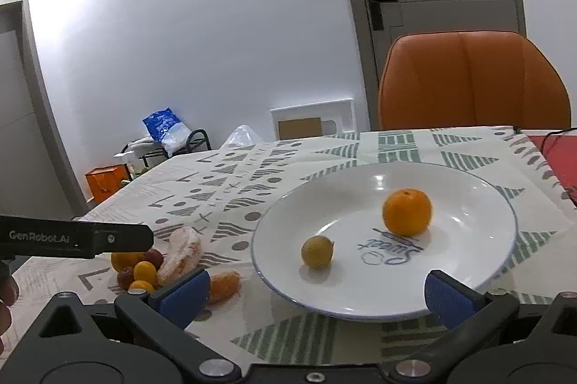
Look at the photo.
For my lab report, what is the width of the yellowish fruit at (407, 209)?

4.4 cm

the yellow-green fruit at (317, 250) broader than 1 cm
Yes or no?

yes

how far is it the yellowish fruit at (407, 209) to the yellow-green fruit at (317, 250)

8.3 cm

